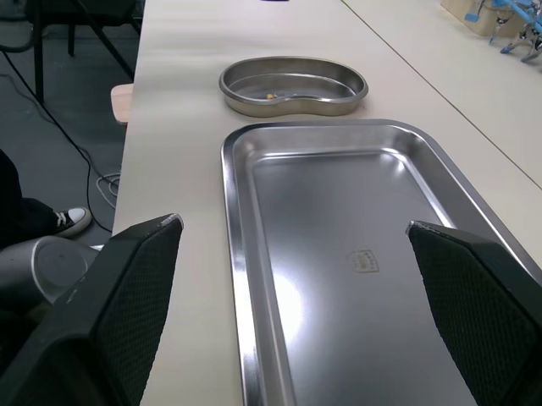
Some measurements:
Input: Tell which is farther away: the surface at (271, 360) or the surface at (340, 66).
Output: the surface at (340, 66)
Input: Can you estimate how far the surface at (523, 393) is from the surface at (263, 341), in centimeters?
Output: 14.9 cm
Input: how far away is the surface at (263, 341) from the camera in this shot
In centimeters, please.
Output: 19.3 cm
Input: Let me know the depth of the surface at (58, 281). In centimeters, please.
Output: 35.7 cm
